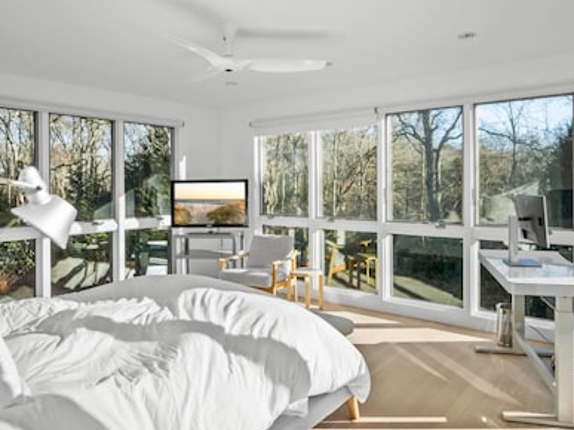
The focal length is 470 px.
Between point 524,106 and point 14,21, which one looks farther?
point 524,106

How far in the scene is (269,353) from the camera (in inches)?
83.1

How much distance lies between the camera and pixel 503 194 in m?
4.21

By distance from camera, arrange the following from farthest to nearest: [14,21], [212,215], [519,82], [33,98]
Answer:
[212,215]
[33,98]
[519,82]
[14,21]

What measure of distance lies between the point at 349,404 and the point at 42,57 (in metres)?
3.59

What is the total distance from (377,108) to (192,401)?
3.83 metres

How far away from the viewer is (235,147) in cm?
631

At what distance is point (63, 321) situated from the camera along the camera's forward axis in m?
2.45

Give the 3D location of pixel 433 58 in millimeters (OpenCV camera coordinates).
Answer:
(1256, -1335, 3903)

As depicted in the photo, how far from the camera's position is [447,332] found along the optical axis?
4267mm

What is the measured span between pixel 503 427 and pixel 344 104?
11.6 feet

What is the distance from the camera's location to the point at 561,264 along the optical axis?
3.20m

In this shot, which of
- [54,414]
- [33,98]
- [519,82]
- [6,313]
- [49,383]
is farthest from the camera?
[33,98]

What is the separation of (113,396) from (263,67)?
83.5 inches

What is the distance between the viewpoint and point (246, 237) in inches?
249

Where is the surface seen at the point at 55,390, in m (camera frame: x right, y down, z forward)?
(-0.78, 0.59, 1.67)

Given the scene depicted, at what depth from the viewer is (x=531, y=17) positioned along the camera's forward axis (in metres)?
2.93

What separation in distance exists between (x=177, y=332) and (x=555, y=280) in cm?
202

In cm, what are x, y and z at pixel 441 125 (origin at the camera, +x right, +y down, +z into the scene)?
(153, -89, 456)

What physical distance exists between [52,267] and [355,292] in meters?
3.23

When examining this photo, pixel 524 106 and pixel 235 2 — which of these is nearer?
pixel 235 2

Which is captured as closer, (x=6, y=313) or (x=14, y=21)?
(x=6, y=313)

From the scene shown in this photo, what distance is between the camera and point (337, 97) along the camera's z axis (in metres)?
5.19
